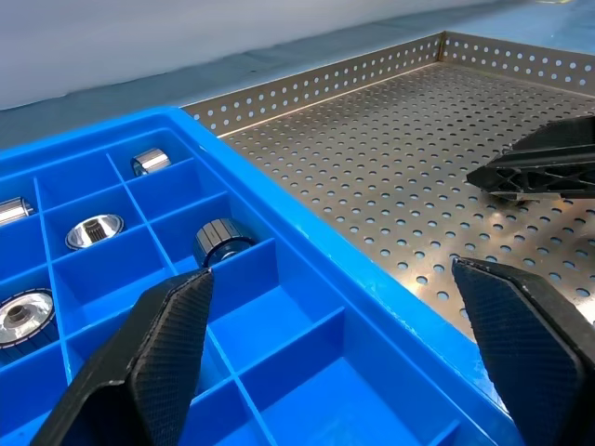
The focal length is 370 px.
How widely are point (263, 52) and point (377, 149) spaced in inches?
13.88

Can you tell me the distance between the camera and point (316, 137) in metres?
0.36

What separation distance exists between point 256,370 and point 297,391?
3.4 cm

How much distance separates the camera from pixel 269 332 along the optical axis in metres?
0.18

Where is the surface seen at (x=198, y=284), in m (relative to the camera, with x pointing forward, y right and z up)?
(0.094, -0.026, -0.015)

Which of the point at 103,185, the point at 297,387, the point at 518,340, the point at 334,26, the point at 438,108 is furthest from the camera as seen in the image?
the point at 334,26

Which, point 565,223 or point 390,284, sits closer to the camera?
point 390,284

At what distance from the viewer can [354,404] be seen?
15.4 centimetres

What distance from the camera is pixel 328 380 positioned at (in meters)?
0.16

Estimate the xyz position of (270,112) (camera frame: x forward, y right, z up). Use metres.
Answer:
(0.402, -0.033, 0.126)

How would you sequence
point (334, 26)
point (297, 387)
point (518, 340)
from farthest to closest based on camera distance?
point (334, 26)
point (297, 387)
point (518, 340)

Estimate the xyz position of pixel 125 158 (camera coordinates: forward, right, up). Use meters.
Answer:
(0.280, -0.134, 0.053)

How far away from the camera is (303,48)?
587 millimetres

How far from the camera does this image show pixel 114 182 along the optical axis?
0.923ft

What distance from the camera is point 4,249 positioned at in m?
0.21

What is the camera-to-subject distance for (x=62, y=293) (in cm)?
17.8

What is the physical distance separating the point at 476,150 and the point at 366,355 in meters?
0.25

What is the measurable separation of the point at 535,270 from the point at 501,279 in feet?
0.55

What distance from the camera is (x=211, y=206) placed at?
0.22 m

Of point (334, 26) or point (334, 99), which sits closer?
point (334, 99)

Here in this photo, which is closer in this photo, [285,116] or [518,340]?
[518,340]

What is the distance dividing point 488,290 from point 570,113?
1.287ft

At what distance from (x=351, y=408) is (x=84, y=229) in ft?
0.59
